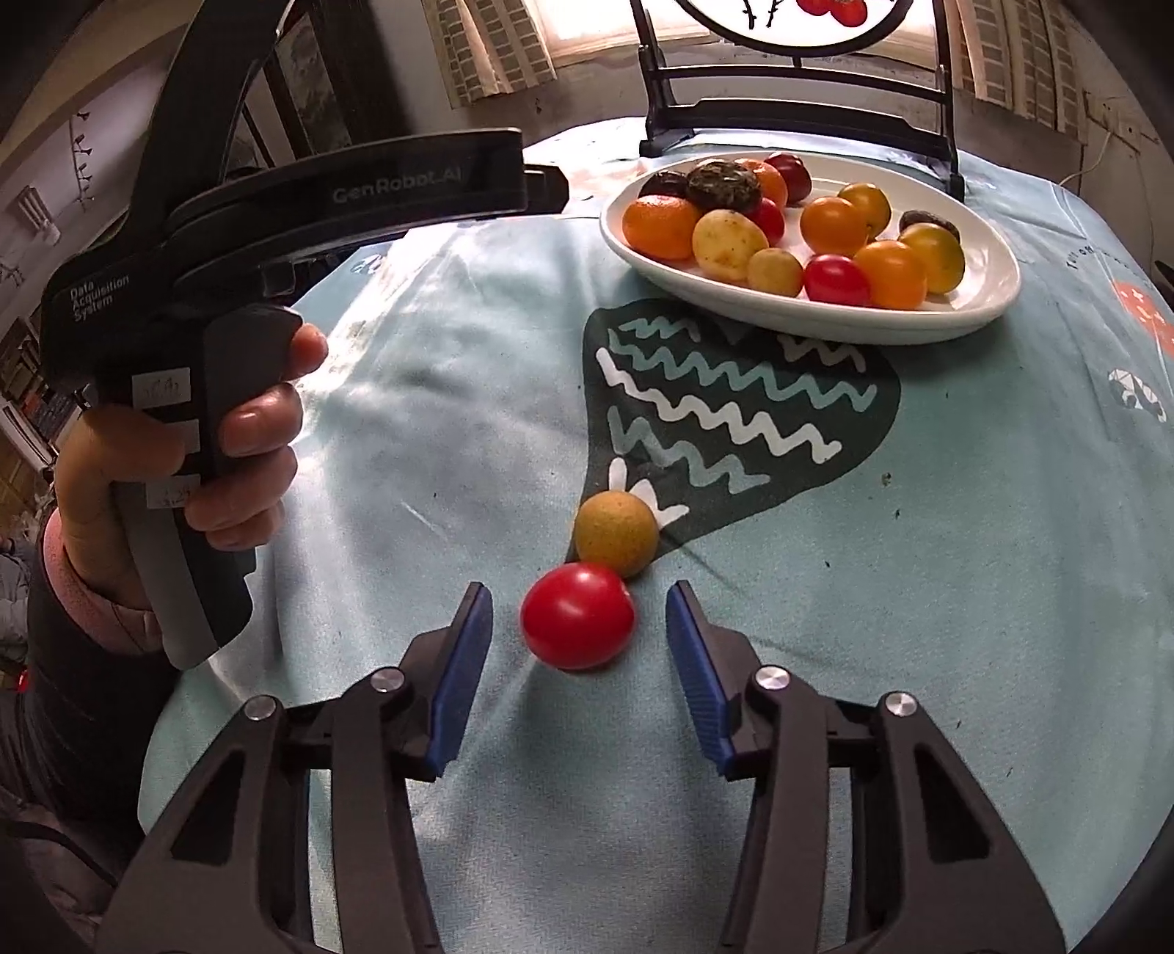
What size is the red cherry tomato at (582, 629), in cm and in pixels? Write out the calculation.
Real size ~ 2.8 cm
Endpoints: (557, 568), (597, 666)
Apparent size = sqrt((597 - 557)**2 + (666 - 568)**2) = 106 px
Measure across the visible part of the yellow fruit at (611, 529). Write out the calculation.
Real size ~ 2.5 cm
Endpoints: (576, 515), (656, 547)
Apparent size = sqrt((656 - 576)**2 + (547 - 515)**2) = 86 px
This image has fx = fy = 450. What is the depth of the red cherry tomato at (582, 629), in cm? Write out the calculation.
Depth = focal length * real size / apparent size = 450 * 2.8 / 106 = 11.9 cm
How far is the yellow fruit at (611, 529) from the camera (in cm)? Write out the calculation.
Depth = focal length * real size / apparent size = 450 * 2.5 / 86 = 13.1 cm
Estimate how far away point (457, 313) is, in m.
0.27
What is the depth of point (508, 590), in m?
0.14
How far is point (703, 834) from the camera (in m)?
0.09
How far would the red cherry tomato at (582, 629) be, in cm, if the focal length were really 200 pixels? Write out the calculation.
Depth = focal length * real size / apparent size = 200 * 2.8 / 106 = 5.3 cm
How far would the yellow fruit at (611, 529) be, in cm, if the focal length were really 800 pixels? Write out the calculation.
Depth = focal length * real size / apparent size = 800 * 2.5 / 86 = 23.3 cm
